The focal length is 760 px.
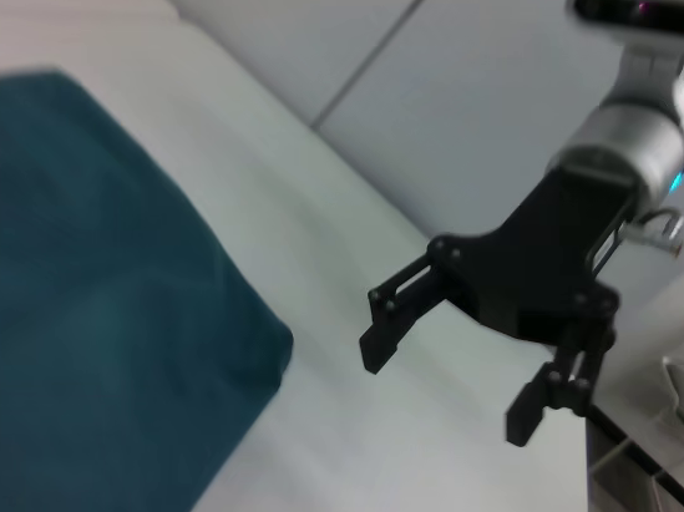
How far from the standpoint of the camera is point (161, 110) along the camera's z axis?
1.983 feet

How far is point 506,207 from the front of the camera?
785mm

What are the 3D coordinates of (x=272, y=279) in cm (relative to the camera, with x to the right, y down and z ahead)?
(-4.8, 1.6, 52.5)

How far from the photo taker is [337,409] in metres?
0.462

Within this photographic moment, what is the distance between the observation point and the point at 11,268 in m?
0.361

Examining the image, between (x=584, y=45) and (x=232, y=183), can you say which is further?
(x=584, y=45)

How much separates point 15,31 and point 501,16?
42.7 cm

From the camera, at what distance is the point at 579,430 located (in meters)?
0.705

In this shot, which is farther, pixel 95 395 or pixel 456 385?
pixel 456 385

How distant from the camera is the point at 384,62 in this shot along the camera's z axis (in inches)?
30.43

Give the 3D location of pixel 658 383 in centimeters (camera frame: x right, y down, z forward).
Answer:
(96.6, 39.0, 237.8)

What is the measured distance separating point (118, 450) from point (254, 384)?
0.339 ft

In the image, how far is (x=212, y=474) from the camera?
0.351 meters

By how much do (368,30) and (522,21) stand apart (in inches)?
5.85

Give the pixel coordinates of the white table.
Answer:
[421, 466]

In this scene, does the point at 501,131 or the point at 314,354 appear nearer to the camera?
the point at 314,354

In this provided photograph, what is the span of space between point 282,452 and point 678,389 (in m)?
2.070

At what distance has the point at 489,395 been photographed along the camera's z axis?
2.048ft
